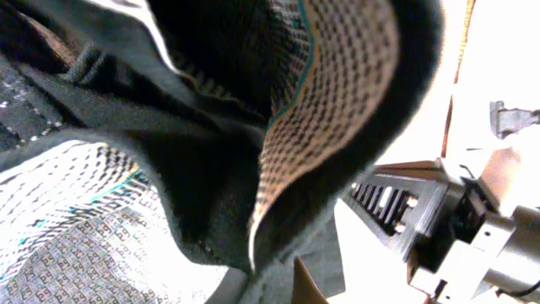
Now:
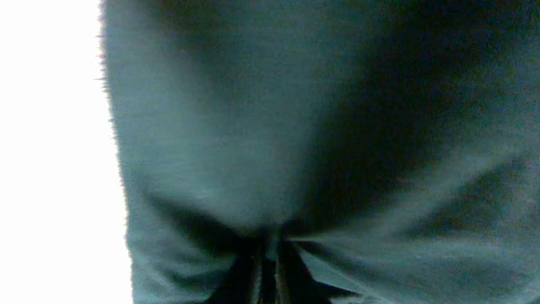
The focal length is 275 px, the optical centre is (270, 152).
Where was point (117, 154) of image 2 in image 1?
out of view
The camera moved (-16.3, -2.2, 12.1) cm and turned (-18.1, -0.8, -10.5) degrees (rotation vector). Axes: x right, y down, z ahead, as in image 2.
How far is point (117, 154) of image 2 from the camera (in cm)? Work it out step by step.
Match in image 1: out of view, so can't triangulate
Depth ≈ 6.8 cm
